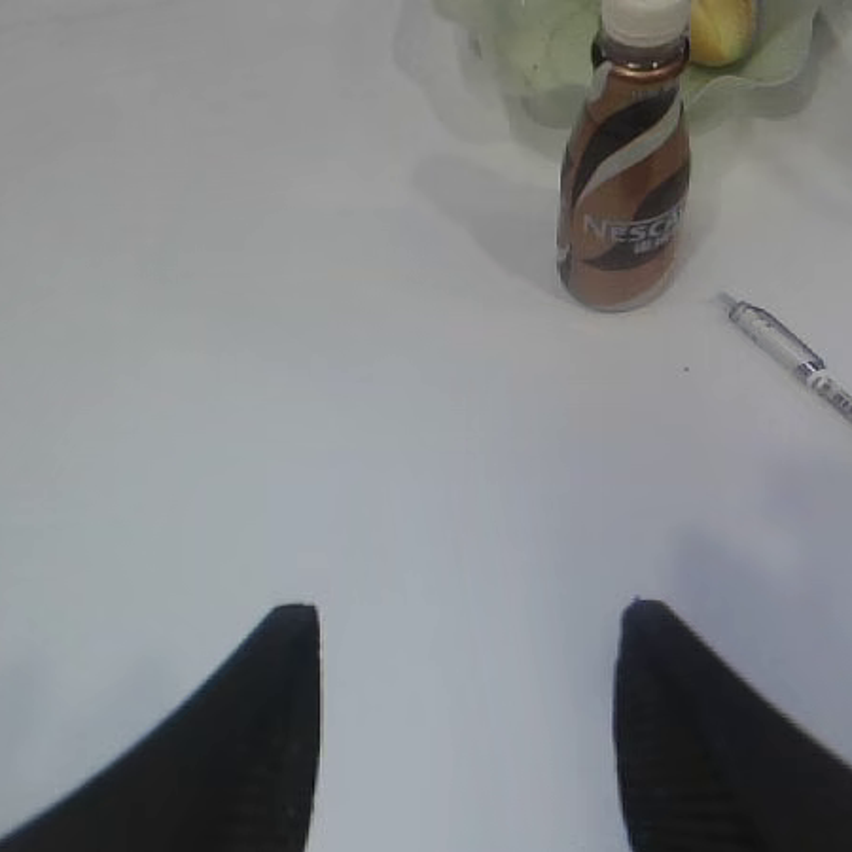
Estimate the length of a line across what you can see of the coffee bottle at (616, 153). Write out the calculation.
Actual span ≈ 5.0 cm
Opposite edges: (567, 151), (689, 157)
Span in the image = sqrt((689 - 567)^2 + (157 - 151)^2) = 122 px
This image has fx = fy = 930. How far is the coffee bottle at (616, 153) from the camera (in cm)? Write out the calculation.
Distance from the camera = focal length * actual span / span in the image = 930 * 5.0 / 122 = 38.1 cm
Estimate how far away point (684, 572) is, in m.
0.392
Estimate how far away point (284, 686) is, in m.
0.097
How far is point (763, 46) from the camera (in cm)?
50.2
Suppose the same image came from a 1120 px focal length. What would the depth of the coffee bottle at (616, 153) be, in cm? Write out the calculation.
Distance from the camera = focal length * actual span / span in the image = 1120 * 5.0 / 122 = 45.9 cm
